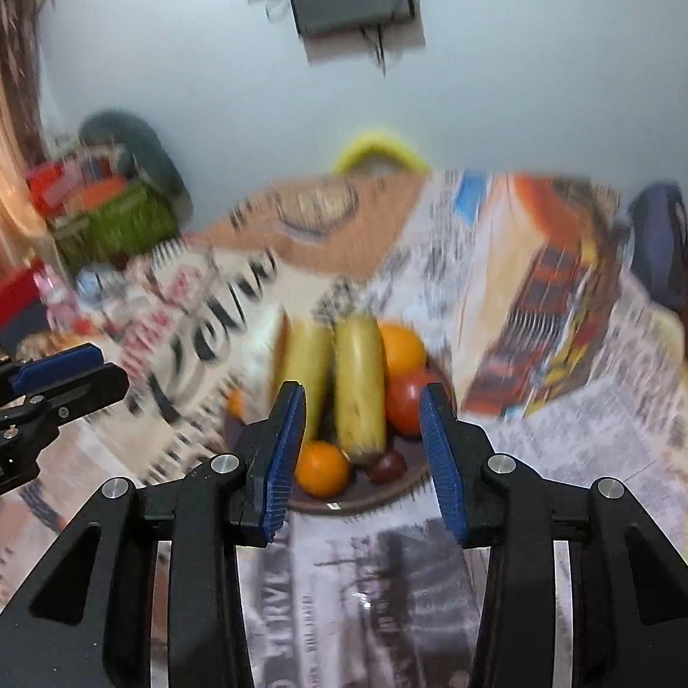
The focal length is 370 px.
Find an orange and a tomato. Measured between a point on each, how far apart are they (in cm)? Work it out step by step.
Orange: at (321, 474), depth: about 22.6 cm
Tomato: at (405, 389), depth: about 26.4 cm
Difference in the image plane: about 7.6 cm
Depth difference = 26.4 - 22.6 = 3.8 cm
Straight-line distance = sqrt(difference in the image plane^2 + depth difference^2) = sqrt(7.6^2 + 3.8^2) = 8.5 cm
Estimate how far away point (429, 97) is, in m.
1.118
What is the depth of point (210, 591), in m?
0.043
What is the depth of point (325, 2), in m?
0.901
